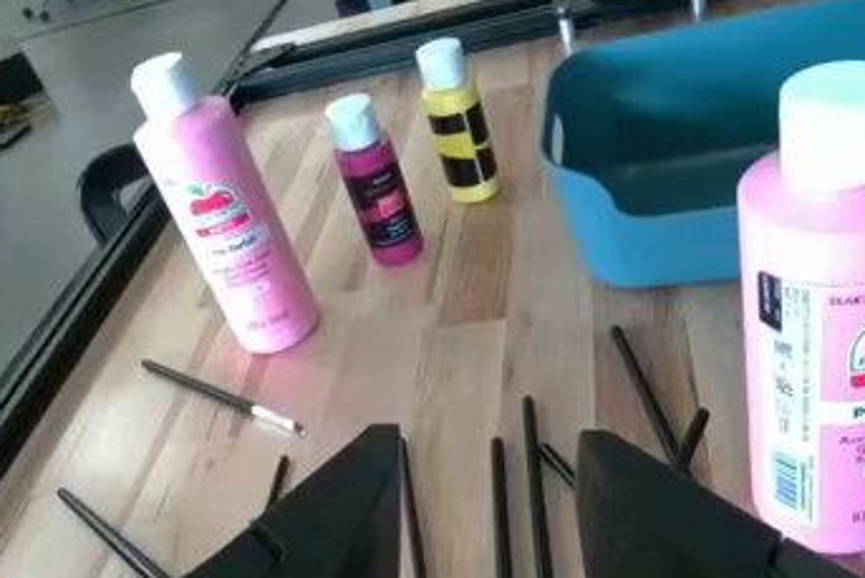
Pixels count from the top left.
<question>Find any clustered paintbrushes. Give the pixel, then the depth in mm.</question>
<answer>(505, 551), 314mm</answer>
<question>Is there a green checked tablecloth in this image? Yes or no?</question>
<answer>No</answer>
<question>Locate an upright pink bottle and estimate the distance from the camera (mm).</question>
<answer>(838, 311), 214mm</answer>
